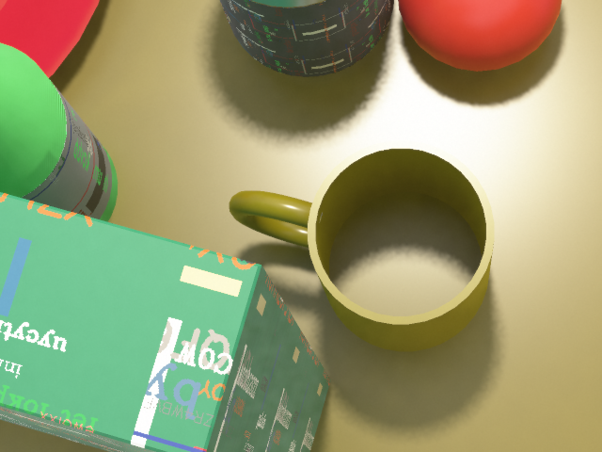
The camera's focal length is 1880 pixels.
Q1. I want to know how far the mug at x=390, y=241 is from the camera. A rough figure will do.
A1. roughly 793 mm

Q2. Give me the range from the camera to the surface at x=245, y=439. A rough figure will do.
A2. roughly 558 mm

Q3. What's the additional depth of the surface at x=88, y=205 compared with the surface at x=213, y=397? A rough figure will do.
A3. roughly 279 mm

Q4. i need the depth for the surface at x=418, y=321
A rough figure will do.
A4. roughly 702 mm

